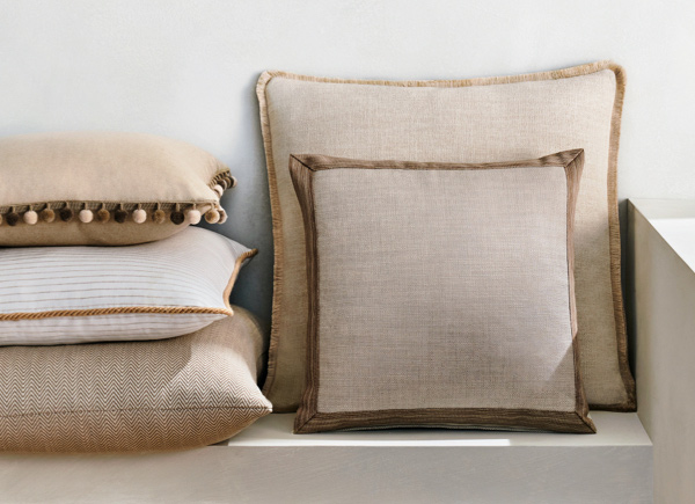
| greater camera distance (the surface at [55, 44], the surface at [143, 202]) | the surface at [55, 44] |
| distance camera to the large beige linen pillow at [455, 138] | 6 ft |
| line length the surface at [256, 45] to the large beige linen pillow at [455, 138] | 1 ft |
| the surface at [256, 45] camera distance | 6 ft |
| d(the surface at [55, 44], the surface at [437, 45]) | 2 ft |
